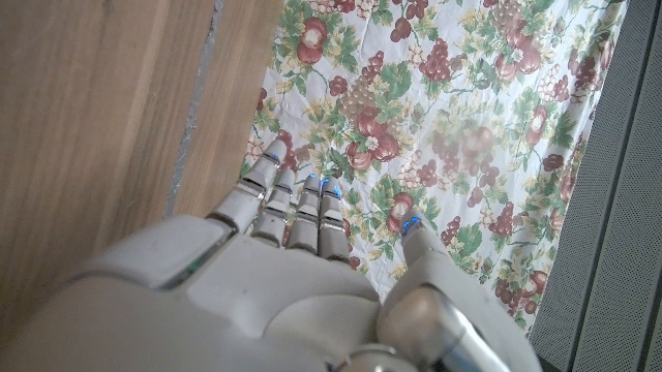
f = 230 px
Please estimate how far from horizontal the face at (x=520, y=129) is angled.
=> around 89°
